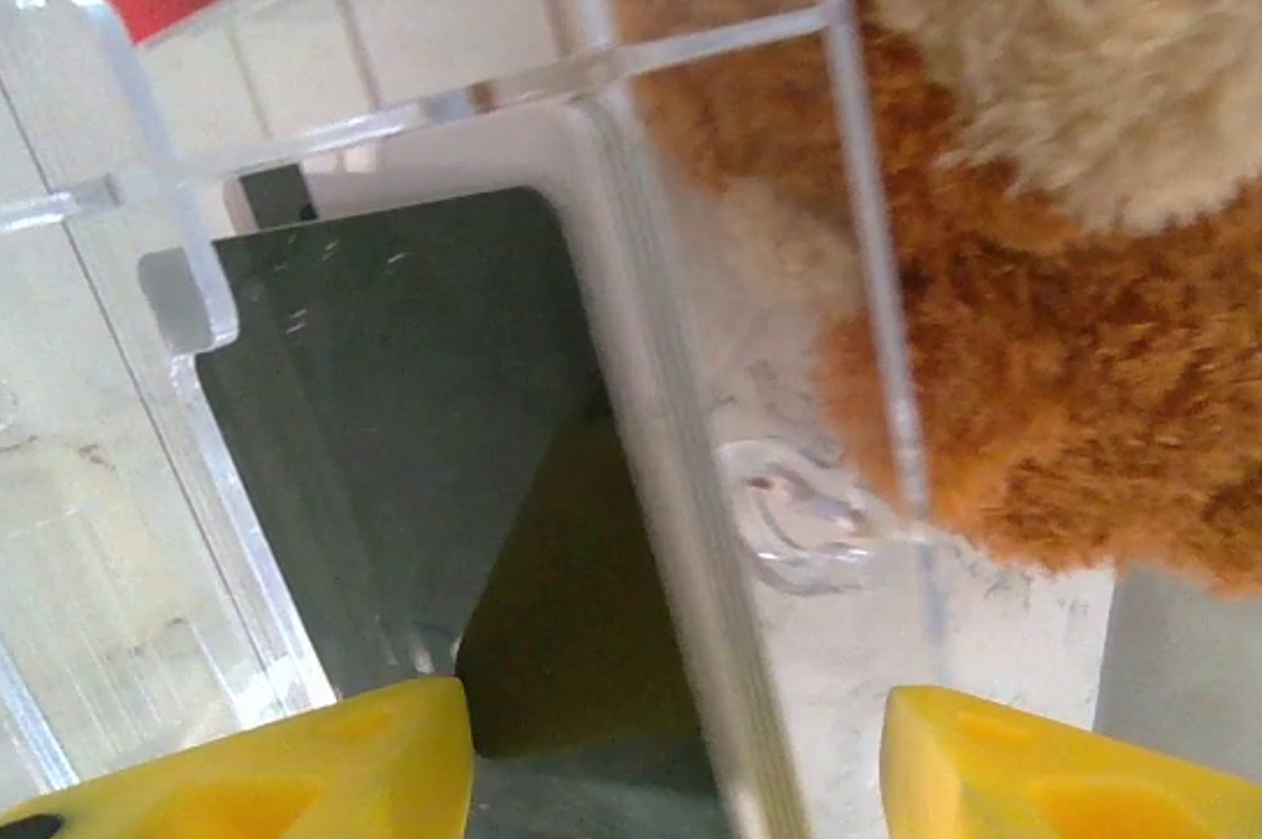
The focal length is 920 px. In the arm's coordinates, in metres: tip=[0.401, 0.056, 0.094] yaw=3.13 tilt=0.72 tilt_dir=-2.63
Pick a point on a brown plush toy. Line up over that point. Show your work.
Brown plush toy: pixel (1144, 304)
Going straight down, the gripper lands at: (648, 709)
Gap right in the image ≈ 0.099 m
Gap up in the image ≈ 0.042 m
Image right, in the arm's axes = (cos(yaw), sin(yaw)) = (cos(3.13), sin(3.13)) = (-1.000, 0.012)
Image up, in the arm's axes = (-sin(yaw), cos(yaw)) = (-0.012, -1.000)
Move = gap right × image right + gap up × image up = 0.099 × (-1.000, 0.012) + 0.042 × (-0.012, -1.000) = (-0.100, -0.041) m
Target = tip + move = (0.401, 0.056) + (-0.100, -0.041) = (0.301, 0.015) m
Length of the move = √((-0.100)² + (-0.041)²) = 0.108 m
Lined up before moving (within 0.02 m)? 0.108 ≥ 0.02, so no
